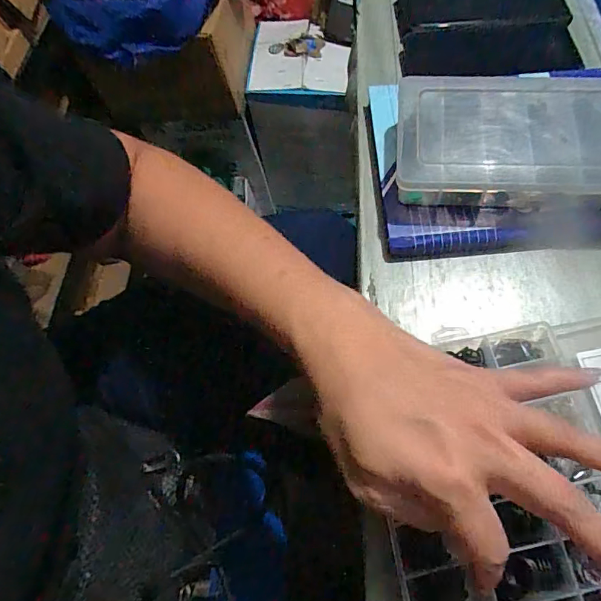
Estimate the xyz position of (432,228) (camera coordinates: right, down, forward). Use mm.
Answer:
(104, -56, 337)

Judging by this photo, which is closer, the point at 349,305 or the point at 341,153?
the point at 349,305

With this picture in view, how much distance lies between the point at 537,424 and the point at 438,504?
5.7cm

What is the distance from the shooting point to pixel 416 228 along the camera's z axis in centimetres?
34.0

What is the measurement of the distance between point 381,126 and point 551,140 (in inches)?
5.57

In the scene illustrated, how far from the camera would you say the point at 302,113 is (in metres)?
1.034

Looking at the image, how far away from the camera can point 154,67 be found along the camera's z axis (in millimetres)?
939

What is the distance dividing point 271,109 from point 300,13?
9.33 inches

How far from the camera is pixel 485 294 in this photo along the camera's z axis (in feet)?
1.048

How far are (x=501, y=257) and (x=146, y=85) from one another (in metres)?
0.916

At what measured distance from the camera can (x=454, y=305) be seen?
320 mm

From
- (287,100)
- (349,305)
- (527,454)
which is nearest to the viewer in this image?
(527,454)

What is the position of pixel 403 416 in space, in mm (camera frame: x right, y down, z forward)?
(47, 51, 196)

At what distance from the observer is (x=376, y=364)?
0.691ft

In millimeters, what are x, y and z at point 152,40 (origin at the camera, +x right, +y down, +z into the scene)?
(-258, -473, 845)

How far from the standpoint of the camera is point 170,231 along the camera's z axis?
297 mm

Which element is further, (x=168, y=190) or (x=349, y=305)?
(x=168, y=190)

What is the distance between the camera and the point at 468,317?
0.314 meters

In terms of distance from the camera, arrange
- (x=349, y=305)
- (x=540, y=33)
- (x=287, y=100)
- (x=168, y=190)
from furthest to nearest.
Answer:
(x=287, y=100)
(x=540, y=33)
(x=168, y=190)
(x=349, y=305)

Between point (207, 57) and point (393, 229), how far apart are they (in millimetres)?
723

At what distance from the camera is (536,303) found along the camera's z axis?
311 millimetres

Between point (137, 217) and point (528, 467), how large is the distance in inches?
10.30

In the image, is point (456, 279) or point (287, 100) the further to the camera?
point (287, 100)
